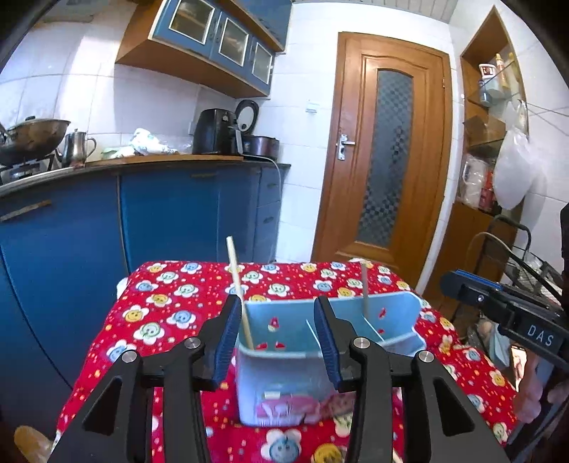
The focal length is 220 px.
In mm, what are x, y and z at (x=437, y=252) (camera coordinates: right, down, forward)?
(1073, 56, 1214)

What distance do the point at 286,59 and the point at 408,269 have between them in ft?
6.022

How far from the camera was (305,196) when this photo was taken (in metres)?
1.559

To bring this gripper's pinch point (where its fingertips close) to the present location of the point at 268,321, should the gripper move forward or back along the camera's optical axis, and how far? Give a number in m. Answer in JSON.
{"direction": "forward", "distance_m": 0.050}

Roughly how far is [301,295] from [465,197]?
47.89 inches

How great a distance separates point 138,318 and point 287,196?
1.454 m

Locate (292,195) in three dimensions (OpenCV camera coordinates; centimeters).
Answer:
(9.1, -35.5, 159.1)

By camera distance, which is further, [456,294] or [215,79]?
[215,79]

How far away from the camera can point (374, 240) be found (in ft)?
4.772

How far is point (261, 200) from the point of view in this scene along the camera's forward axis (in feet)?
4.240

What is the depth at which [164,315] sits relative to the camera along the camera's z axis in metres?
0.272

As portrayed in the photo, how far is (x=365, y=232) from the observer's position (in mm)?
1458

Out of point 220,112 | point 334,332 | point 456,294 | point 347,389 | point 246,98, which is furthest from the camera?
point 246,98

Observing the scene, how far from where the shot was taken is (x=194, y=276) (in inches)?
14.93

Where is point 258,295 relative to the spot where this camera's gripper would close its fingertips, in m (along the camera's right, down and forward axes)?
(-0.035, 0.050, 0.228)

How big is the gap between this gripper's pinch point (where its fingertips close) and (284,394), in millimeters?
76

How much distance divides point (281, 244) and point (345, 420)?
5.210 ft

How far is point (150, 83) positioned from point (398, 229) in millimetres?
1790

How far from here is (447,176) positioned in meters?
1.116

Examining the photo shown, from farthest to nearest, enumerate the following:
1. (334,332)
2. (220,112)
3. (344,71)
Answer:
(344,71)
(220,112)
(334,332)

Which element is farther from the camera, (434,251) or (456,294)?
(434,251)

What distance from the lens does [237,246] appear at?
1168 mm

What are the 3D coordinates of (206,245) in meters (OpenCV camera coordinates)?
(-0.317, 0.008, 0.919)

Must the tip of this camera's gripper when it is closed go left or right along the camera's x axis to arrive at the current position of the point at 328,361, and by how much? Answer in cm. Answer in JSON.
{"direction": "right", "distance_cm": 2.0}

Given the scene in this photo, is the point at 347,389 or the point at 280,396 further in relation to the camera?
the point at 280,396

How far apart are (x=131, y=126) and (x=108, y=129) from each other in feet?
0.459

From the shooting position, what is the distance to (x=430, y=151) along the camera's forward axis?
3.665 feet
